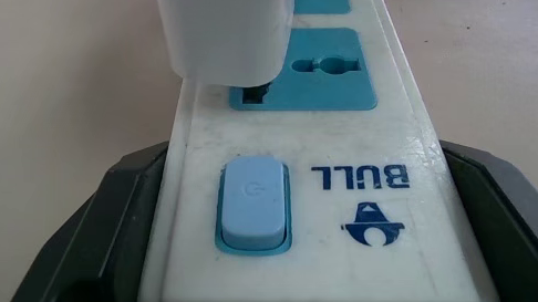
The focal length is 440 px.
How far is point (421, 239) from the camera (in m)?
0.072
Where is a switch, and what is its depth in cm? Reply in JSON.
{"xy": [254, 199], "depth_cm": 7.6}
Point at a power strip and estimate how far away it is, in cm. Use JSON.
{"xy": [378, 285], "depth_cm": 6.7}
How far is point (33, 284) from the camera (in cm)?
5.9
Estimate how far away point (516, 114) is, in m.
0.137
